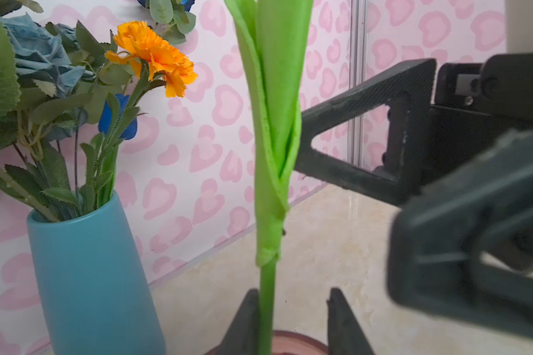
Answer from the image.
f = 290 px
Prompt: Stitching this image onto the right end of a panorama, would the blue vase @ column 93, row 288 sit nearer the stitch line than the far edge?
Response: yes

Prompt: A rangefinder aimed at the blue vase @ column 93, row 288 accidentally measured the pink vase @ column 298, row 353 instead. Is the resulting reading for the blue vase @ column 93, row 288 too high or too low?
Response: too low

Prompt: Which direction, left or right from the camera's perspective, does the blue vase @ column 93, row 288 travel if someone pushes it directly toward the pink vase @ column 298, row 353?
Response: right

